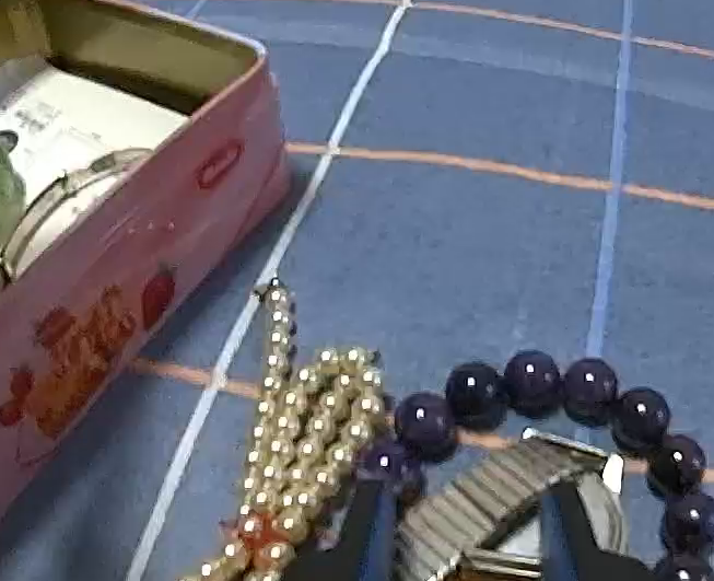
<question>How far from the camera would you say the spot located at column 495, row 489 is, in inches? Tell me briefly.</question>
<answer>5.1 in.</answer>
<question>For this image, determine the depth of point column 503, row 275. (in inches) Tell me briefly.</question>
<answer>Its depth is about 7.2 in.</answer>
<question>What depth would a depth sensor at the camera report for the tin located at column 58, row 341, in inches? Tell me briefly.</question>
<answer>I'd estimate 5.9 in.</answer>
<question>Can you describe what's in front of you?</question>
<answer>I see a blue cloth with white, orange and light blue lines crossing it. On the left is an open pink box with strawberry pictures on its side and a few items inside. Near the bottom are strands of shiny gold-coloured beads, a string of dark purple beads and a metallic, ribbed band, with the tips of my gripper in front.</answer>
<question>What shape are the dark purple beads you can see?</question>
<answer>Round, like small balls.</answer>
